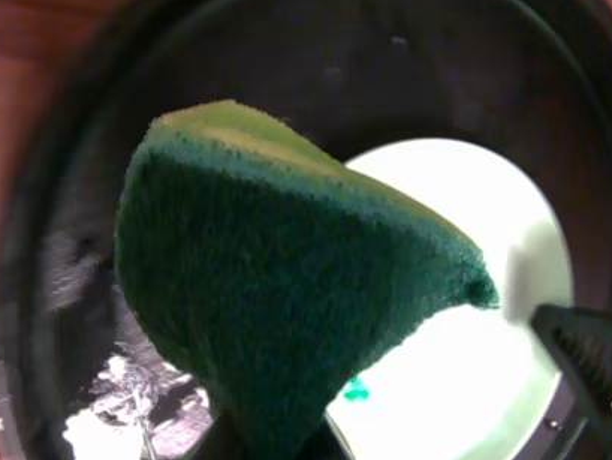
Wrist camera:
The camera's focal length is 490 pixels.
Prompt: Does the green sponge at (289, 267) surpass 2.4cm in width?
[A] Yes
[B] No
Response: A

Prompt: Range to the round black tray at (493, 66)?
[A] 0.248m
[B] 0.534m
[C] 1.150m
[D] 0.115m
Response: A

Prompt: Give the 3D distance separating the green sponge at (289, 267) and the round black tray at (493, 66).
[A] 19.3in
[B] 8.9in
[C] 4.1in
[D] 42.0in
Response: B

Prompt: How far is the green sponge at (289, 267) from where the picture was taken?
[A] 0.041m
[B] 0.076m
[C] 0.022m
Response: B

